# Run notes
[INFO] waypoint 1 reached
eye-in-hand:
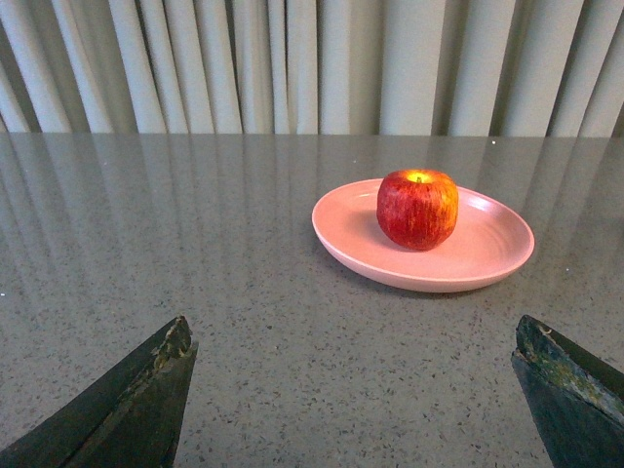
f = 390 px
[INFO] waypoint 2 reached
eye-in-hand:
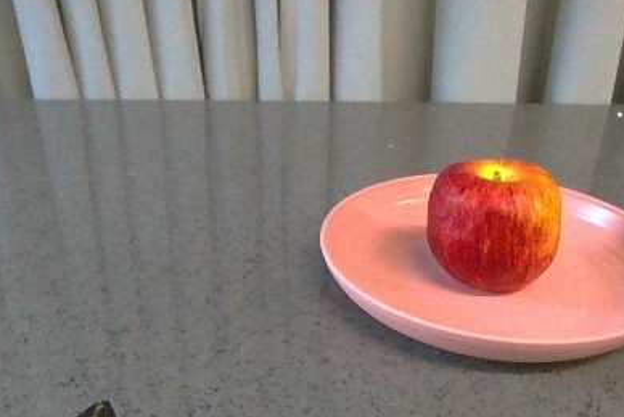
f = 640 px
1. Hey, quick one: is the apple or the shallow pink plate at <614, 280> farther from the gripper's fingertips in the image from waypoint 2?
the shallow pink plate
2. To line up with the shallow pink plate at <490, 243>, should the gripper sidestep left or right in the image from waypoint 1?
right
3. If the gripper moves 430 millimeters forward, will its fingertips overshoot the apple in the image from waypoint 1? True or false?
true
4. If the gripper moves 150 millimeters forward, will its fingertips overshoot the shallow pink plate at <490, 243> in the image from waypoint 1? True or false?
false
